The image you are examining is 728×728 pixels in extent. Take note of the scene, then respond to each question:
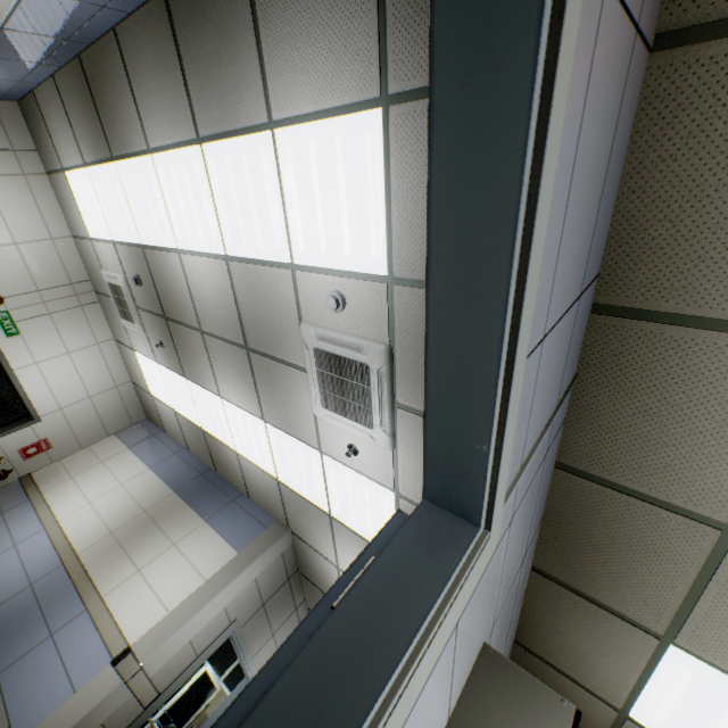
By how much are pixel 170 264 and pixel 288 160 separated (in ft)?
8.66

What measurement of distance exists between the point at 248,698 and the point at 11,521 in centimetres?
768

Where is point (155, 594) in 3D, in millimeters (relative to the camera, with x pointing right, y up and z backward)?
(-2708, -2989, -4723)

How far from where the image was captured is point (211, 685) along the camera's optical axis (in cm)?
848

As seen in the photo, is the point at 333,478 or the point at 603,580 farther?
the point at 333,478

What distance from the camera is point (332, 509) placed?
433cm

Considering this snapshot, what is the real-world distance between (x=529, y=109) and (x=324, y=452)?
3.65 meters

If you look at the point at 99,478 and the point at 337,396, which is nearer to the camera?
the point at 337,396

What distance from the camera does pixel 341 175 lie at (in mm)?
2393

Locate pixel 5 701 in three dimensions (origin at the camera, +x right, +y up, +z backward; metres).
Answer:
(-3.76, -3.54, -3.82)

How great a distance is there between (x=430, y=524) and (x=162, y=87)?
163 inches

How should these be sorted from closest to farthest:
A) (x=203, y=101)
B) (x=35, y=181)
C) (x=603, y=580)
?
(x=603, y=580) < (x=203, y=101) < (x=35, y=181)

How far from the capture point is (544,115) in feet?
2.11

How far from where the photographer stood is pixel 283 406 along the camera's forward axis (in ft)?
13.5

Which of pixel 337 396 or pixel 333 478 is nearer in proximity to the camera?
pixel 337 396

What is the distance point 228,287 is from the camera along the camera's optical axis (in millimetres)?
3848

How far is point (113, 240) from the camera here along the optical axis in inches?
213

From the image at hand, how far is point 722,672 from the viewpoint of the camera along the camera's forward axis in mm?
2100

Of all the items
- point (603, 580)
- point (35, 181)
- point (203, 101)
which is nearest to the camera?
point (603, 580)

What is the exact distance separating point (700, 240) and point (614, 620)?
242 cm

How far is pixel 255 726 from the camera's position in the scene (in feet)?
2.42

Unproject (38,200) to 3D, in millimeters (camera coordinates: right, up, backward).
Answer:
(-5459, 2734, -6098)

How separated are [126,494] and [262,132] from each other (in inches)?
250
